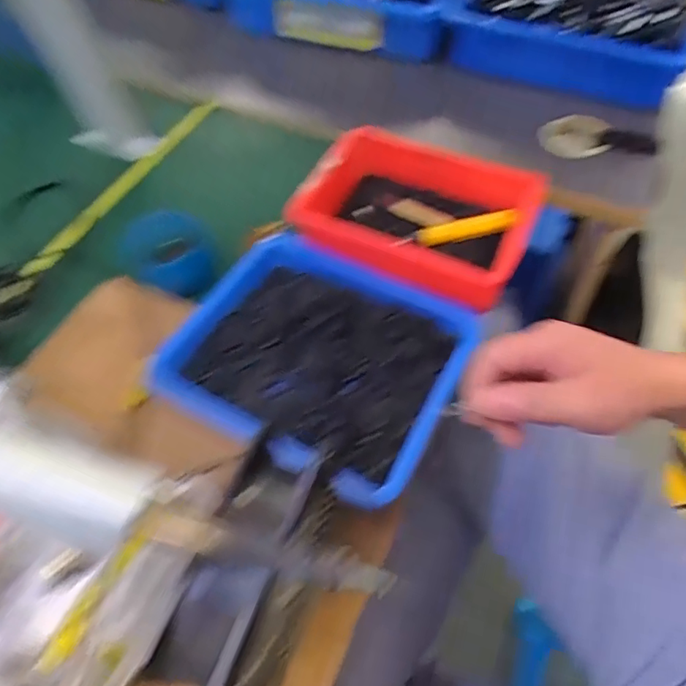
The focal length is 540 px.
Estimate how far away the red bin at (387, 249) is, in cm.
50.1
